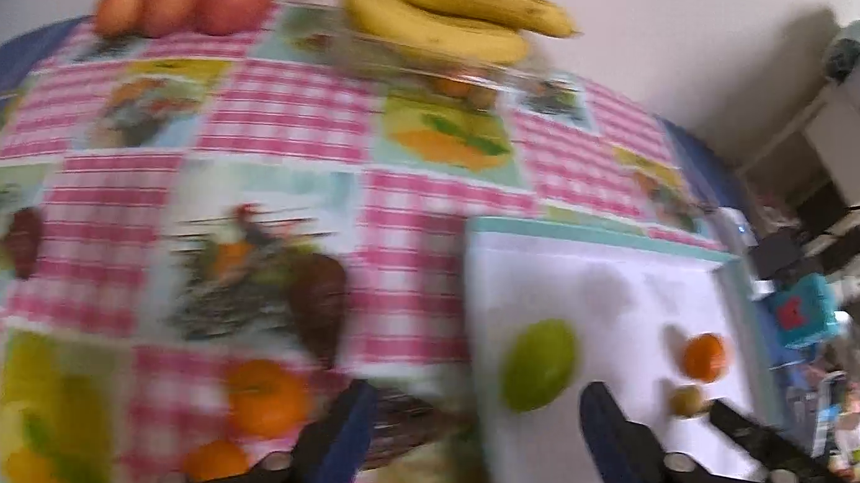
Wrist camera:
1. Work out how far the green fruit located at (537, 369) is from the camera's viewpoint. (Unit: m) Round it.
0.18 m
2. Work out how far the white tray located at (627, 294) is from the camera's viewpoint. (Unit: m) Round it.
0.27 m
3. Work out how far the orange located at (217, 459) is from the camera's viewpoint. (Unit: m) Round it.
0.11 m
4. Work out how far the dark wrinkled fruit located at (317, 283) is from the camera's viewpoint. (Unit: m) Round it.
0.16 m
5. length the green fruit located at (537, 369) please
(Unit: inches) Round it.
2 in
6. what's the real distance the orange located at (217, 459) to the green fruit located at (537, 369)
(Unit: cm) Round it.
15 cm
